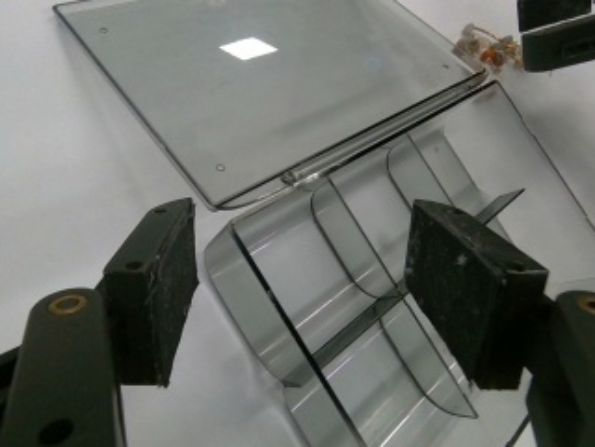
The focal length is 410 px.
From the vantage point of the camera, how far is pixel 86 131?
158 millimetres

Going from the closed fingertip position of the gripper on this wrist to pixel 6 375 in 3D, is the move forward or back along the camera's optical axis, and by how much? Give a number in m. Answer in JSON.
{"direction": "back", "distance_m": 0.052}

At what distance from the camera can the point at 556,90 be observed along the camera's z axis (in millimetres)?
352

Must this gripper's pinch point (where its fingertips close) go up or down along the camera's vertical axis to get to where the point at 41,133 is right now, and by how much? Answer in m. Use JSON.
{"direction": "up", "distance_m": 0.038}

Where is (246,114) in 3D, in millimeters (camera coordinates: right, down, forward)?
(-26, -54, 198)

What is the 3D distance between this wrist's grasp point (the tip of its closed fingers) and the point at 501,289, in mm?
54

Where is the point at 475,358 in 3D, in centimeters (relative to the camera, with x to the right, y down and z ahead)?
(3.3, 2.5, 7.8)

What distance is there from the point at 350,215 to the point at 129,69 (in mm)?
125

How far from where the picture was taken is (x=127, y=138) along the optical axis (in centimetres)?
16.5

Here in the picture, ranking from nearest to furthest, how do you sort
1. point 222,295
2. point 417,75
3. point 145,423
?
point 145,423 → point 222,295 → point 417,75

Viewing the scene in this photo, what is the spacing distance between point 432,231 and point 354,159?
7.5cm

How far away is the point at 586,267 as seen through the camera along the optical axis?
23.2 cm

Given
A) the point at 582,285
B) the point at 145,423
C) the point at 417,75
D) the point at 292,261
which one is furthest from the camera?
the point at 417,75

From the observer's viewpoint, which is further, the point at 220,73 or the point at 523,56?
the point at 523,56

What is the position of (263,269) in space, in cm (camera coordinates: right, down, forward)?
(-1.5, 2.0, 17.6)

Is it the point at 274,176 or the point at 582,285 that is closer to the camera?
the point at 274,176

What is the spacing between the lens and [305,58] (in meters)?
0.23

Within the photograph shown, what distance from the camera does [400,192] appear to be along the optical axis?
0.23 metres

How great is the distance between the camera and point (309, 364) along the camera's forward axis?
127mm

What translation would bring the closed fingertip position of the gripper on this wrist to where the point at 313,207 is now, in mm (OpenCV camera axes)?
(7, -10, 86)

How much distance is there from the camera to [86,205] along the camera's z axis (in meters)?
0.15

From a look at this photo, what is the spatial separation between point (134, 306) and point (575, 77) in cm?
43.0

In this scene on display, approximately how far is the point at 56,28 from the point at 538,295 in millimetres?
198

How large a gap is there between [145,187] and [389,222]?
0.12 metres

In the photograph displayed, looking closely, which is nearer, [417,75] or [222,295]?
[222,295]

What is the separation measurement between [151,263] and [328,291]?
0.13 m

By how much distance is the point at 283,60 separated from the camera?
0.724 ft
